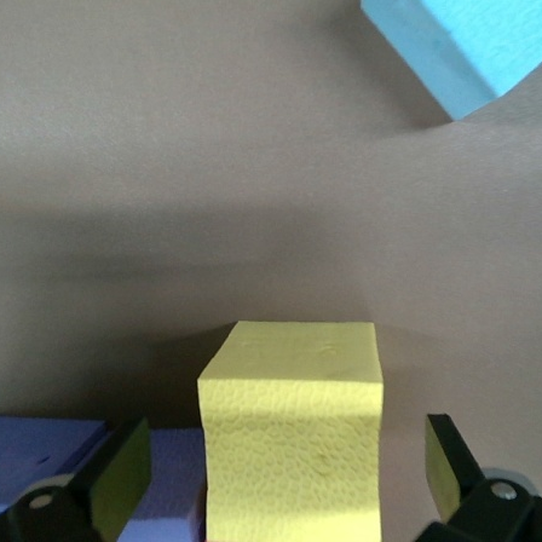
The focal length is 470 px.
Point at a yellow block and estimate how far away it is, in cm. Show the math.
Pixel: (289, 390)
Edge pixels: (205, 431), (379, 431)
Apparent size = 379 - 205 = 174 px
True size ≈ 5.5 cm
Depth = focal length * true size / apparent size = 470 * 5.5 / 174 = 14.9 cm
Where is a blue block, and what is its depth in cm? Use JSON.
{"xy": [473, 24], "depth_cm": 12.8}
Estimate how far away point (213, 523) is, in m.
0.154
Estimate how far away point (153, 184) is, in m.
0.202
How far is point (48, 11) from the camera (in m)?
0.194
